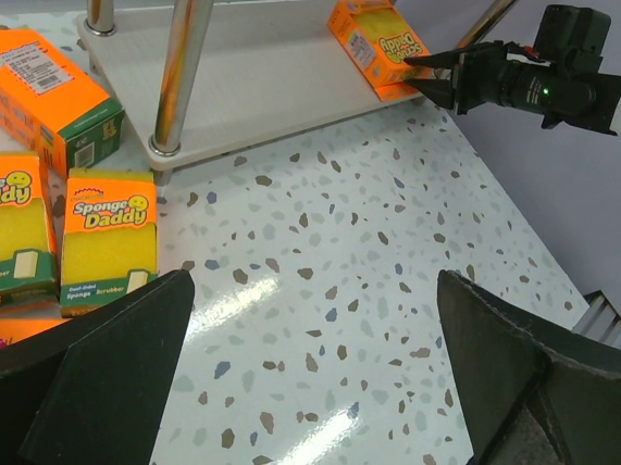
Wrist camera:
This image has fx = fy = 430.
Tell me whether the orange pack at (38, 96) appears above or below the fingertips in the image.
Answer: Above
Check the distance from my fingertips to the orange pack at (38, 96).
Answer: 36.7 centimetres
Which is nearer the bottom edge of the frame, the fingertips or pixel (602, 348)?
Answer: Pixel (602, 348)
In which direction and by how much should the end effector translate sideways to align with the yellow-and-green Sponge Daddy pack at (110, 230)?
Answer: Left 18.2 centimetres
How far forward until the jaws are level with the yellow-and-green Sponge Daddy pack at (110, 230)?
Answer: 14.4 centimetres
